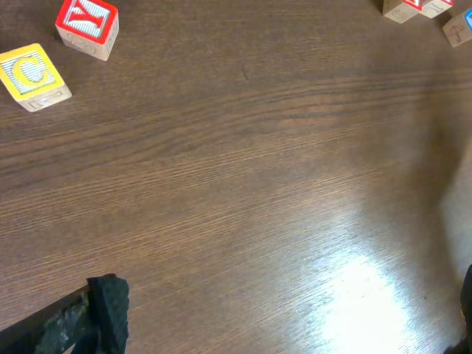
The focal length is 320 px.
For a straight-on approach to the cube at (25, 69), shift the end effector 0.166 meters to the left and 0.045 meters up.
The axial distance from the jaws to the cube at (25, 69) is 0.141 meters.
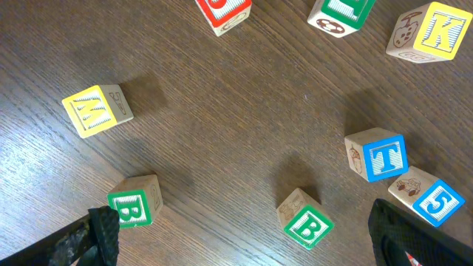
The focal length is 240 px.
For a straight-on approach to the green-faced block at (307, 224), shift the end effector 0.056 meters to the right and 0.075 meters down.
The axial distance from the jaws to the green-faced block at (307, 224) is 0.066 meters.
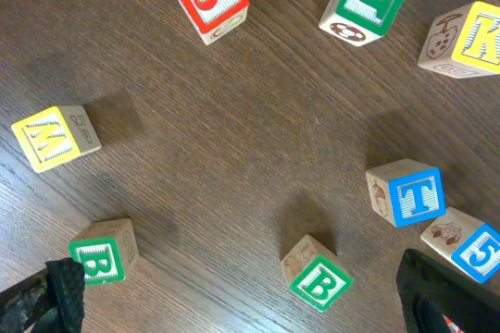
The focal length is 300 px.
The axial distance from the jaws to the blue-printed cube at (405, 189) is 0.081 meters.
